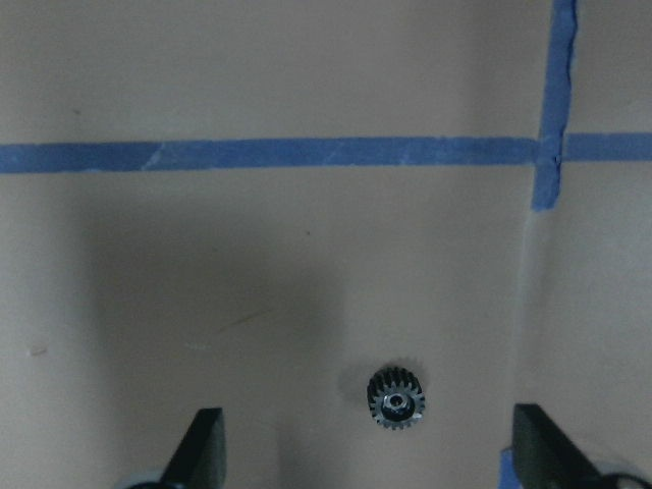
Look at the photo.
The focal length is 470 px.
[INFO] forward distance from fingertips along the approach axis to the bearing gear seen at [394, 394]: 0.019 m
